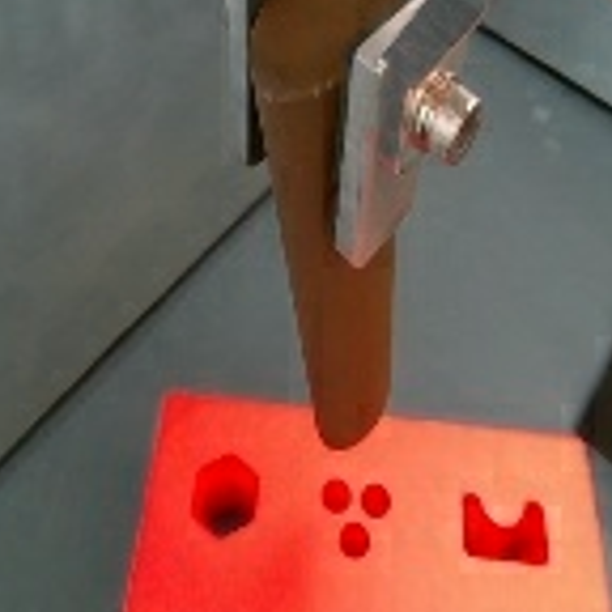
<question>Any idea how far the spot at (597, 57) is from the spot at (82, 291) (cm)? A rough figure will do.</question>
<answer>approximately 45 cm</answer>
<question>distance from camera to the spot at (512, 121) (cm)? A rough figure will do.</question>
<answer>approximately 56 cm</answer>
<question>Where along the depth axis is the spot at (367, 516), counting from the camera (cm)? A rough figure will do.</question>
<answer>approximately 34 cm</answer>
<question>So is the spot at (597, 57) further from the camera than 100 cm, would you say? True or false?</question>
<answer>false</answer>
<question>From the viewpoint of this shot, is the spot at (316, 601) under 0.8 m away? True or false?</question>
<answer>true</answer>
